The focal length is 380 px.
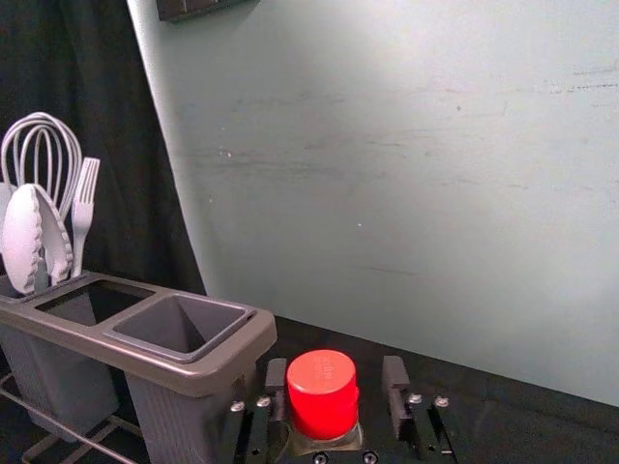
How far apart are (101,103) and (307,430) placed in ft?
2.934

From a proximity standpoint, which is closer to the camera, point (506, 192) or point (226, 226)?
point (506, 192)

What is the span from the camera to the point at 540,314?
2.027 ft

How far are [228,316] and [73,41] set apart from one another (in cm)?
84.7

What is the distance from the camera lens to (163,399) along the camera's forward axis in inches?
7.62

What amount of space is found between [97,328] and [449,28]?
0.592 metres

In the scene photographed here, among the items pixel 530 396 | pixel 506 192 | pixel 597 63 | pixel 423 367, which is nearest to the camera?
pixel 530 396

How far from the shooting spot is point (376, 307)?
30.81 inches

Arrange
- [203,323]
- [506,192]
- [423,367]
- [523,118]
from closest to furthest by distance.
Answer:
[203,323]
[423,367]
[523,118]
[506,192]

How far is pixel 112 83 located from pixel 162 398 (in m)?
0.831

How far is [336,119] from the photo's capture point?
69.5cm

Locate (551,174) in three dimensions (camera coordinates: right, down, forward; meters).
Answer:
(0.350, -0.084, 0.545)

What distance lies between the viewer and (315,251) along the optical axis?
2.686 ft

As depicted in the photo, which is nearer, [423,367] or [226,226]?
[423,367]

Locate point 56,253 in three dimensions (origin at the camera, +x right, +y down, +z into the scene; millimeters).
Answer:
(-162, 14, 243)

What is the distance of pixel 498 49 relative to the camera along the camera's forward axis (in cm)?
53.1

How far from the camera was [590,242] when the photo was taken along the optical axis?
21.53 inches

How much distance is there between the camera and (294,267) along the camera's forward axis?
864mm

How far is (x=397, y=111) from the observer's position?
63.3cm

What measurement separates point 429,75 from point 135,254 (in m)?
0.753

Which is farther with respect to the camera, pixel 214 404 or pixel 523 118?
pixel 523 118

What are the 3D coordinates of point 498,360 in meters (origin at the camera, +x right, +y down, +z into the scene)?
(0.341, 0.230, 0.681)

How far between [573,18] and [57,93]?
901mm
